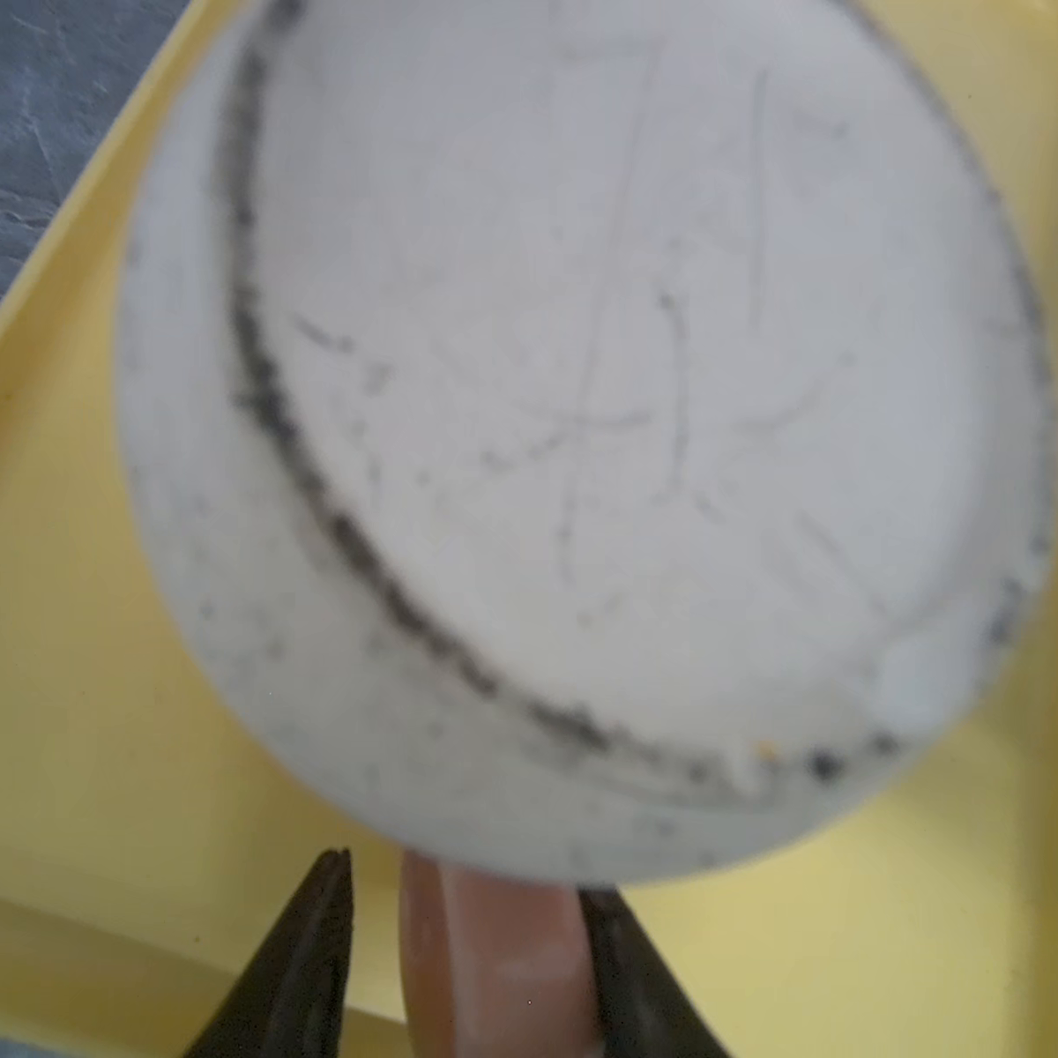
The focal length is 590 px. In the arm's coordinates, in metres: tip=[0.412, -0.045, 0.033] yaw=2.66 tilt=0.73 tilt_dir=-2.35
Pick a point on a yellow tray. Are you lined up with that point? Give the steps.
Yellow tray: pixel (26, 846)
Spot straight below the gripper: (453, 881)
Offset right in the image ~ -0.069 m
Offset up in the image ~ 0.003 m
Image right, in the arm's axes = (cos(yaw), sin(yaw)) = (cos(2.66), sin(2.66)) = (-0.886, 0.463)
Image up, in the arm's axes = (-sin(yaw), cos(yaw)) = (-0.463, -0.886)
Move = offset right * image right + offset up * image up = -0.069 * (-0.886, 0.463) + 0.003 * (-0.463, -0.886) = (0.060, -0.035) m
New position = tip + move = (0.412, -0.045) + (0.060, -0.035) = (0.472, -0.080) m
Length of the move = sqrt(0.060**2 + (-0.035)**2) = 0.069 m
Lined up (within 0.02 m)? 0.069 >= 0.02, so no
